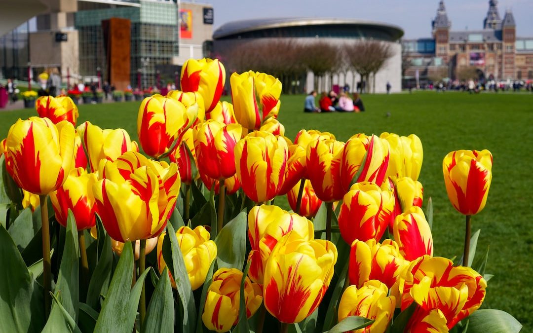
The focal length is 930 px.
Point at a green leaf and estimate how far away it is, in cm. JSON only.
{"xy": [66, 280], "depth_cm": 83.5}
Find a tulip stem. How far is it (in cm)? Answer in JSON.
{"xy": [46, 255], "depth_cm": 83.6}
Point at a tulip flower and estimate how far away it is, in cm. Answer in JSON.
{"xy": [297, 277], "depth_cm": 80.7}
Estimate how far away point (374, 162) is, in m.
0.84
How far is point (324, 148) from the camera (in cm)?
84.6
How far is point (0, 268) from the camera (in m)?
0.83
